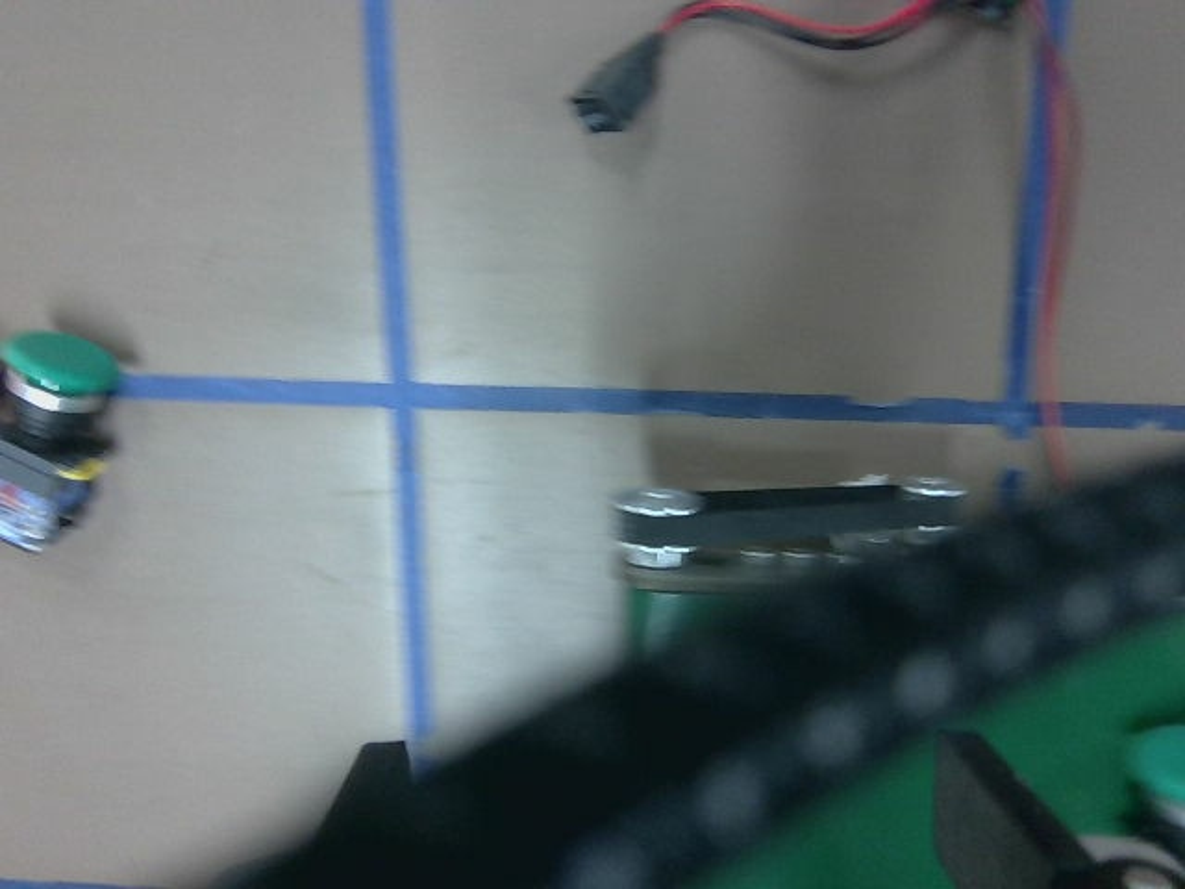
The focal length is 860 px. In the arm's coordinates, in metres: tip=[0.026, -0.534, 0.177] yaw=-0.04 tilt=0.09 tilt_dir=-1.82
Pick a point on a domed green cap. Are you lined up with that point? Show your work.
Domed green cap: pixel (60, 362)
Spot straight below the gripper: (645, 550)
Gap right in the image: about -0.214 m
Gap up in the image: about 0.062 m
Image right, in the arm's axes = (cos(yaw), sin(yaw)) = (cos(-0.04), sin(-0.04)) = (0.999, -0.040)
Image up, in the arm's axes = (-sin(yaw), cos(yaw)) = (0.040, 0.999)
Move = gap right * image right + gap up * image up = -0.214 * (0.999, -0.040) + 0.062 * (0.040, 0.999) = (-0.211, 0.070) m
Goal = tip + move = (0.026, -0.534) + (-0.211, 0.070) = (-0.185, -0.464) m
Distance to move = sqrt((-0.211)^2 + 0.070^2) = 0.222 m
Lined up (within 0.02 m)? 0.222 >= 0.02, so no
